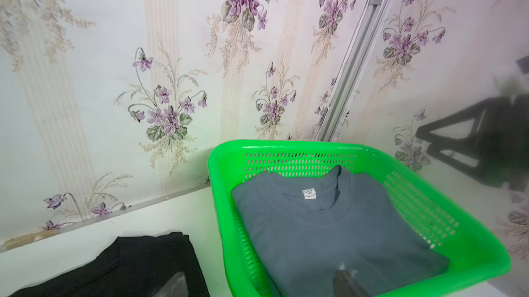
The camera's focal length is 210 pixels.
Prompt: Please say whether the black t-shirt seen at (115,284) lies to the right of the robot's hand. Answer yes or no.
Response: no

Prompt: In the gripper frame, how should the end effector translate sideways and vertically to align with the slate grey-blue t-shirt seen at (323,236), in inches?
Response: Shift 3.6 in right and 5.9 in down.

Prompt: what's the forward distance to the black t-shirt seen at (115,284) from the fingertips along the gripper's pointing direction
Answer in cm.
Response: Approximately 7.5 cm.

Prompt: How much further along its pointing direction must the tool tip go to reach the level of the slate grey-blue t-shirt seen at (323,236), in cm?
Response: 17.5 cm more.

